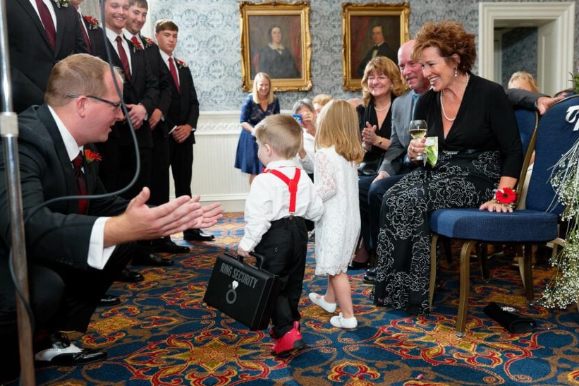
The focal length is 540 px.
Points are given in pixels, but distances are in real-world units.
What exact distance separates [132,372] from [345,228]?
1238mm

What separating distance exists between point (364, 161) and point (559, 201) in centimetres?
185

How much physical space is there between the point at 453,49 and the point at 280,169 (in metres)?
1.26

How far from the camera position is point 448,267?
392 cm

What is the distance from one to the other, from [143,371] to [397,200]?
1534 millimetres

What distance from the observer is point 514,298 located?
307 cm

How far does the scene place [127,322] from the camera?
9.09ft

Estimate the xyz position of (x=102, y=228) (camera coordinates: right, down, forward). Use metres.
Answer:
(-0.52, 0.10, 1.47)

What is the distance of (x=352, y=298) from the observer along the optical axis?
10.3ft

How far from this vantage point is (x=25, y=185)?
1.56 metres

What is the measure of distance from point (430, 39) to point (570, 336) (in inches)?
65.7

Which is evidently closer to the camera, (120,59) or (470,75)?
(470,75)

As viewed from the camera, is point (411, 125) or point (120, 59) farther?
point (120, 59)

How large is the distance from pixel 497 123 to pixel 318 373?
1.68 m

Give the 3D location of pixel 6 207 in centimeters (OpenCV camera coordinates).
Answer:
(-80, 4, 151)

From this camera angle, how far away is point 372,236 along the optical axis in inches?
146

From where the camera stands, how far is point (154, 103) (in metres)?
4.13

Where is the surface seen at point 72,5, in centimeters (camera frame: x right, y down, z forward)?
(-129, -112, 315)

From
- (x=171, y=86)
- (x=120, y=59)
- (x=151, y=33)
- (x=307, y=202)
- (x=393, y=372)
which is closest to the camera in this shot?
(x=393, y=372)

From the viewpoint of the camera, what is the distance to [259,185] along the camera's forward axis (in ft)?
7.90

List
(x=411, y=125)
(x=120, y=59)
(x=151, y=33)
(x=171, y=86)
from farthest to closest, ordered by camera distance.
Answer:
1. (x=151, y=33)
2. (x=171, y=86)
3. (x=120, y=59)
4. (x=411, y=125)

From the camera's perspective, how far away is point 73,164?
1.97m

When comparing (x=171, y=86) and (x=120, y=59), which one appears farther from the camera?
(x=171, y=86)
